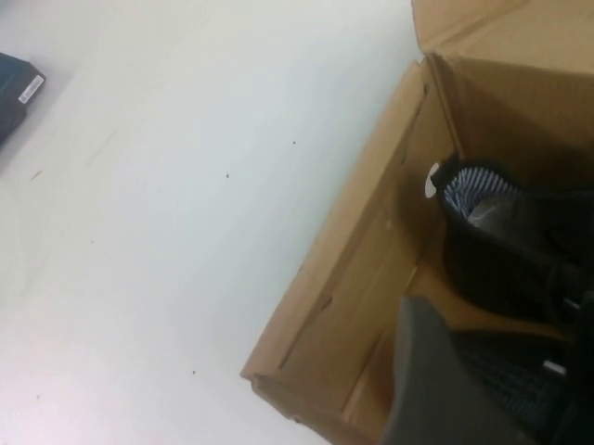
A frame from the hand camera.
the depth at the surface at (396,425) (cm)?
7.2 cm

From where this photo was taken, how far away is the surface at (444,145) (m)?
0.368 m

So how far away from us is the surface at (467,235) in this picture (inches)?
12.3 in

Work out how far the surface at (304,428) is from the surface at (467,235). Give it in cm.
18.6 cm

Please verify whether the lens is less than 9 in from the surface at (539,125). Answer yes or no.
no

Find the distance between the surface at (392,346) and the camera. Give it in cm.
38.6 cm

